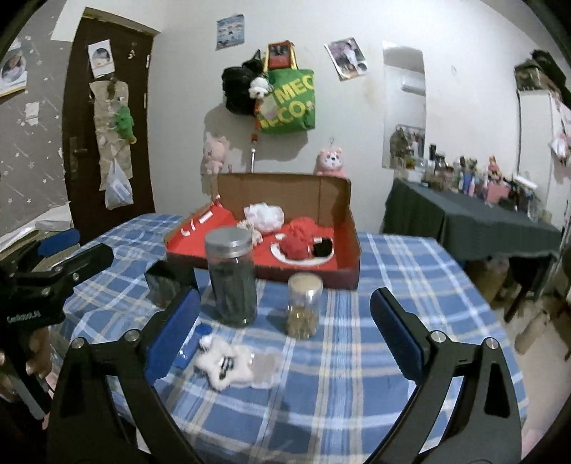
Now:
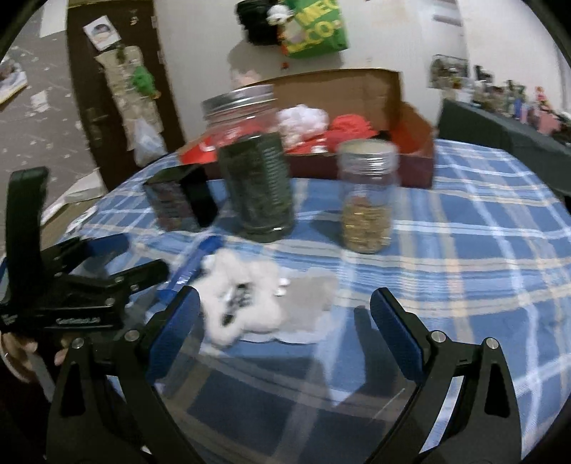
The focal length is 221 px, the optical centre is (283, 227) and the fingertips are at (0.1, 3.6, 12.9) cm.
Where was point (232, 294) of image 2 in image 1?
[223, 362]
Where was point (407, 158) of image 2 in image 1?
[337, 273]
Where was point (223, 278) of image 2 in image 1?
[218, 353]
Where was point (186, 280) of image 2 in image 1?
[188, 350]
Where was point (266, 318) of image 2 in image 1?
[244, 375]
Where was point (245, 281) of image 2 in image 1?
[231, 355]
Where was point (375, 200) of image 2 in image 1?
[308, 309]
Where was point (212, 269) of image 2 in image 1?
[210, 348]
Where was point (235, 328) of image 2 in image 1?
[226, 380]
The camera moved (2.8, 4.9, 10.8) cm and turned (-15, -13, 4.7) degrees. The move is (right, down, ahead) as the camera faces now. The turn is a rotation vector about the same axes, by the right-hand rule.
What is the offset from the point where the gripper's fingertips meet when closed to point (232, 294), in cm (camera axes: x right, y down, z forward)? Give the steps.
Same point in image 1: (223, 362)
Lens distortion: too large to triangulate
Depth ≈ 13.2 cm
Right of the camera ≈ -3.2 cm
Down from the camera ≈ 4.2 cm
Offset = (right, down, depth) - fingertips = (-3.2, 4.2, 13.2) - (0.1, 3.6, 12.9) = (-3.3, 0.6, 0.3) cm
Between the fingers? maybe
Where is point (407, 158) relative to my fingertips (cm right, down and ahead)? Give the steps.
Same point in image 1: (337, 273)
Lens distortion: too large to triangulate
Depth ≈ 19.7 cm
Right of the camera ≈ 13.0 cm
Down from the camera ≈ -7.2 cm
Offset = (right, down, depth) - fingertips = (13.0, -7.2, 19.7) - (0.1, 3.6, 12.9) = (12.9, -10.8, 6.8) cm
Between the fingers? no
